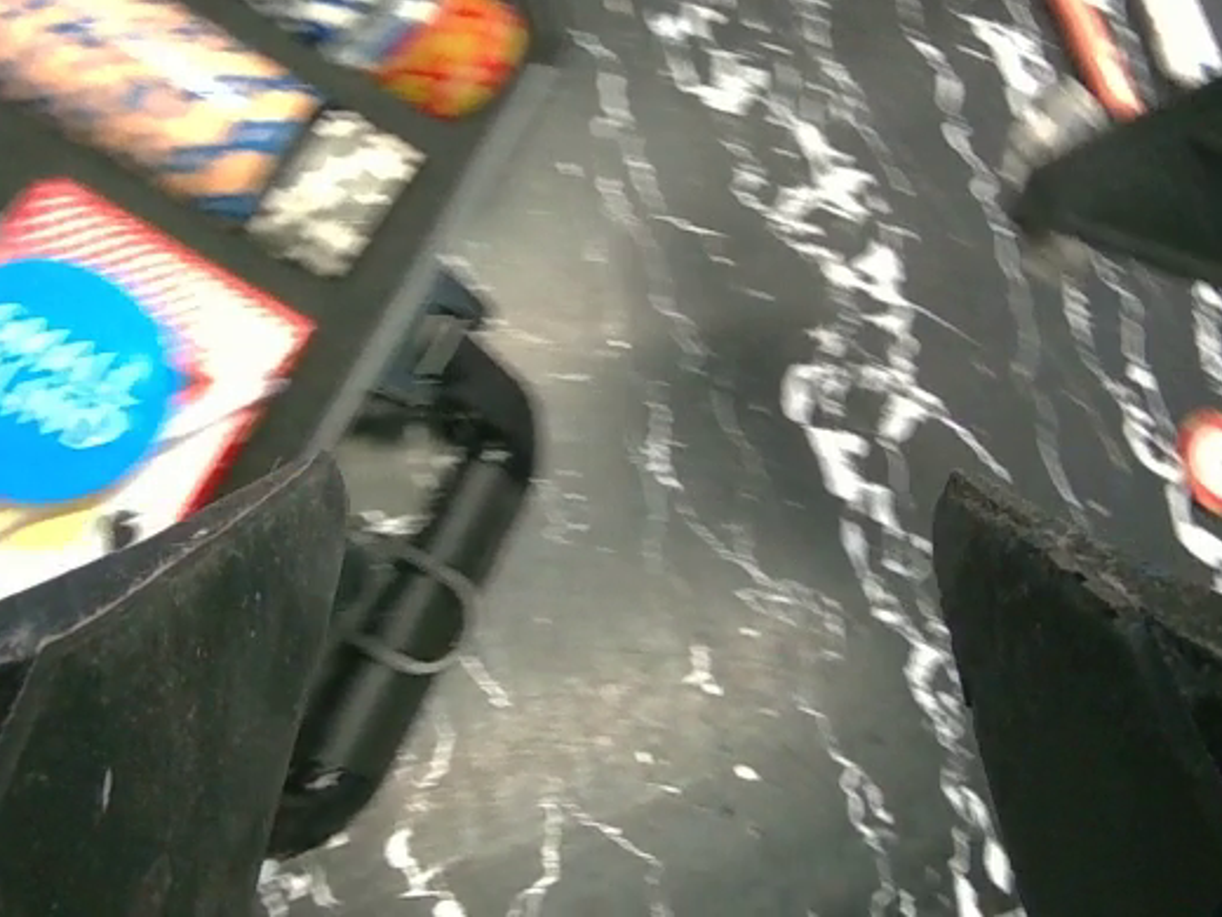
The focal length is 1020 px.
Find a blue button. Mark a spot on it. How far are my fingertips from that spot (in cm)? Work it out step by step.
Where the fingertips would meet: at (630, 484), depth ≈ 14.9 cm
Blue button: at (31, 346), depth ≈ 20.2 cm
Forward = object depth - fingertip depth = 20.2 - 14.9 = 5.3 cm
Right of the fingertips ≈ -12.1 cm
Down from the fingertips ≈ -2.1 cm
Total distance = sqrt(forward^2 + right^2 + down^2) = sqrt(5.3^2 + (-12.1)^2 + (-2.1)^2) = 13.4 cm
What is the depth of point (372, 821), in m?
0.28
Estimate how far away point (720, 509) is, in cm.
33.0
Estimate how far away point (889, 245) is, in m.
0.37
